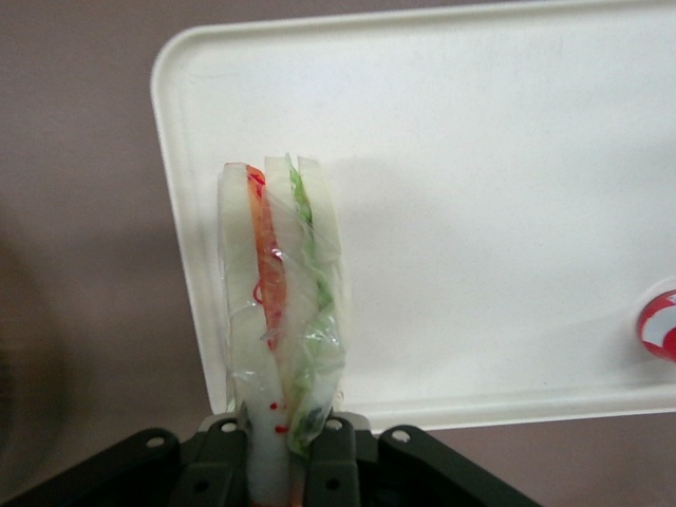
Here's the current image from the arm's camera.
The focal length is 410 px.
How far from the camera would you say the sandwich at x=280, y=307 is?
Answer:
It's 12.6 cm away.
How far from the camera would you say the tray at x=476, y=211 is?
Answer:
It's 26.0 cm away.
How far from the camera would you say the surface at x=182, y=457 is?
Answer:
It's 10.8 cm away.
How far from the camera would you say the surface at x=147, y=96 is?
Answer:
It's 24.2 cm away.
